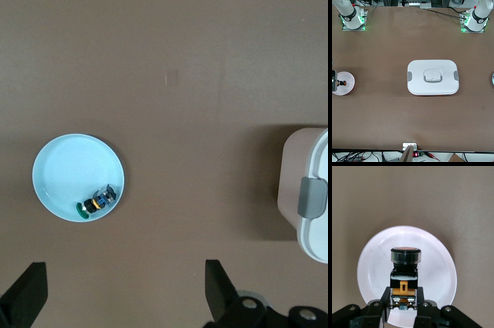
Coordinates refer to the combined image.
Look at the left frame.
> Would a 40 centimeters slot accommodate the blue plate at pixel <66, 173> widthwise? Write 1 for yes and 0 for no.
1
